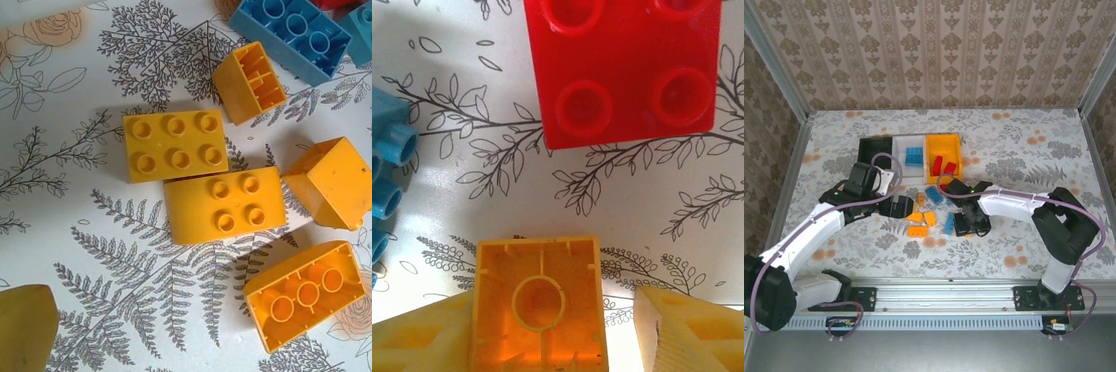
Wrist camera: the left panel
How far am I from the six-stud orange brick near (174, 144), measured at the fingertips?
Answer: roughly 4.2 inches
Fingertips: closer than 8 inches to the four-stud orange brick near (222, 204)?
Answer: Yes.
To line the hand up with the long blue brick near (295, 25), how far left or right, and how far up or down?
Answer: 1.1 inches right and 1.7 inches up should do it.
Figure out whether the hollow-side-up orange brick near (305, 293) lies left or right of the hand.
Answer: I'm going with right.
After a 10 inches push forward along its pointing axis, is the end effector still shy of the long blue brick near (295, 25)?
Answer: No.
